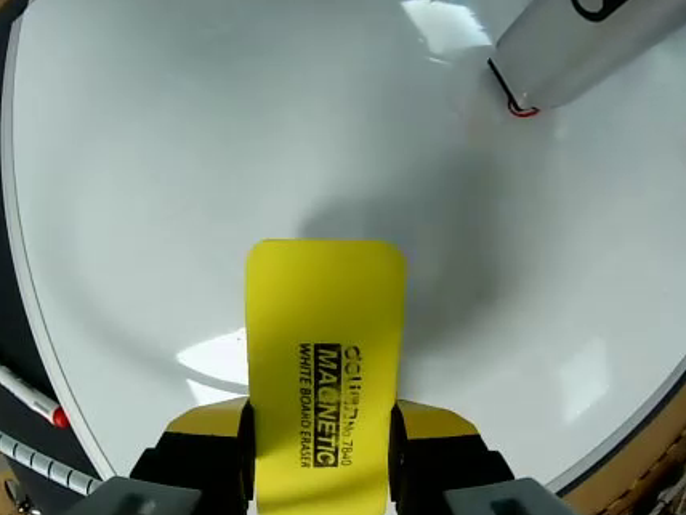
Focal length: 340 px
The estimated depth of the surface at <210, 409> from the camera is 88mm.
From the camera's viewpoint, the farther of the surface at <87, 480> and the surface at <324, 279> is the surface at <87, 480>.
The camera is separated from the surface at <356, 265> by 96mm.
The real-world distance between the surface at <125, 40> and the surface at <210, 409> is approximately 231mm.
